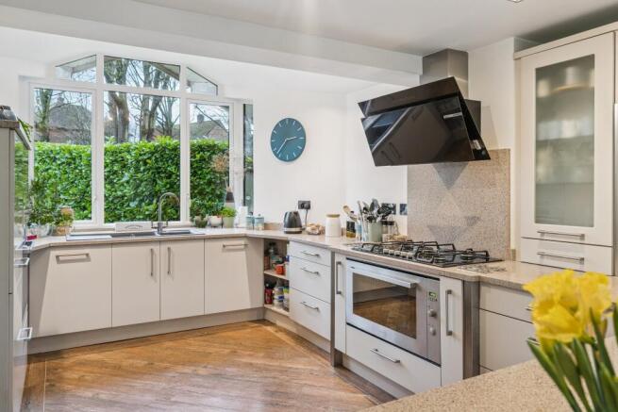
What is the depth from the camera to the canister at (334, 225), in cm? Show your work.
Edges: (333, 213), (333, 237)
Real span across the view: about 22.5 cm
Span in pixels = 237 - 213 = 24 px
Focal length: about 430 px
Depth = focal length * real span / span in pixels = 430 * 22.5 / 24 = 403.1 cm
